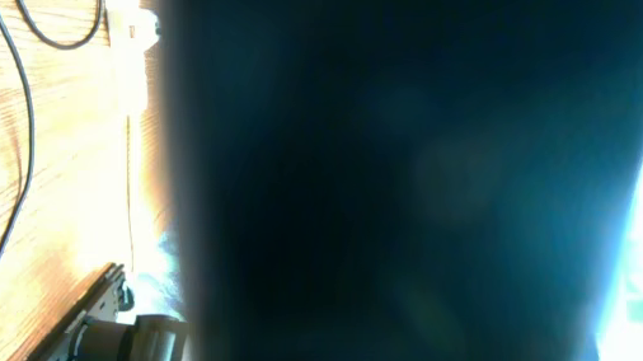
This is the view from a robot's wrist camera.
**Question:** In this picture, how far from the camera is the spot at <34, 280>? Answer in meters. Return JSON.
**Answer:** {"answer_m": 0.443}

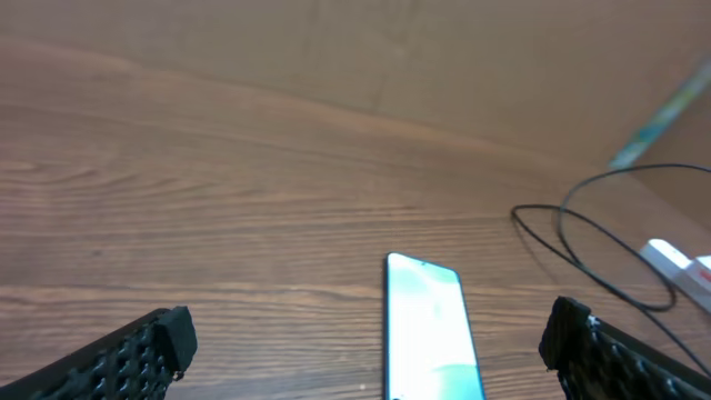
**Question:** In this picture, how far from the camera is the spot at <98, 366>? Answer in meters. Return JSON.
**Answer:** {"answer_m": 0.066}

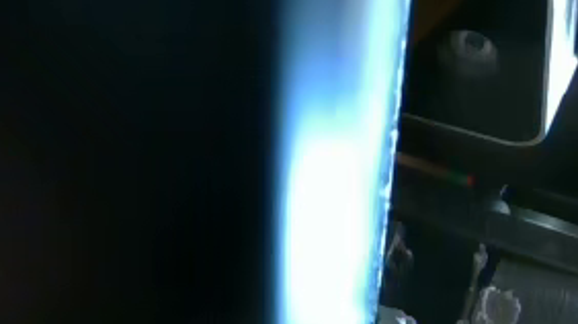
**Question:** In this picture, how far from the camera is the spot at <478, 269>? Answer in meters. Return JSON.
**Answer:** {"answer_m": 0.126}

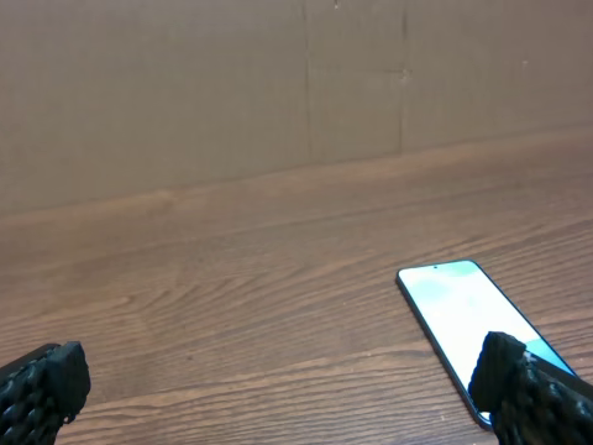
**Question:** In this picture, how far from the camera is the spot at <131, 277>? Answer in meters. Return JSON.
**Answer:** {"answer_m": 0.409}

